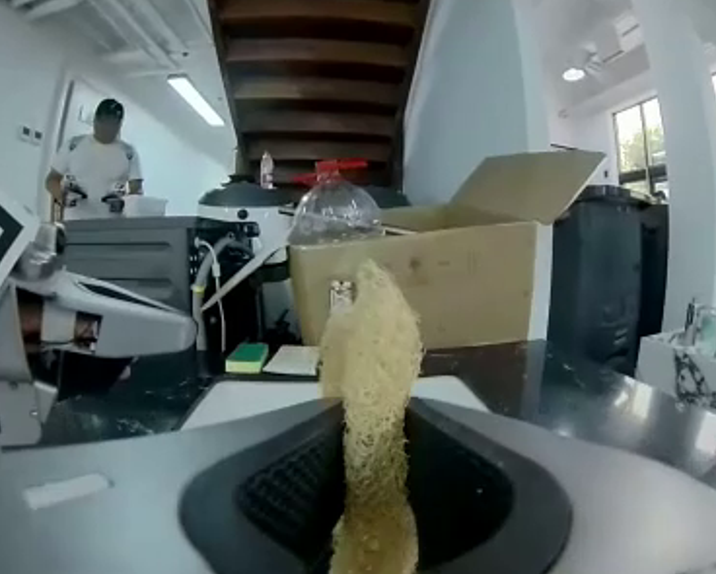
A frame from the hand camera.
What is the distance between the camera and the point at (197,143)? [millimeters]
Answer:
3421 mm
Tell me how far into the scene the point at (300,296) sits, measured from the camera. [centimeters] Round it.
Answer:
61 cm
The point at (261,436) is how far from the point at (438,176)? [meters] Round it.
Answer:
1.68 m
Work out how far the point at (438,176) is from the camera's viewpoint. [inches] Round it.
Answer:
61 in
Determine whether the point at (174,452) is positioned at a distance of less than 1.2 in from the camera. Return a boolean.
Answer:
False
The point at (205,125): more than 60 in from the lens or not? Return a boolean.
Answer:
True
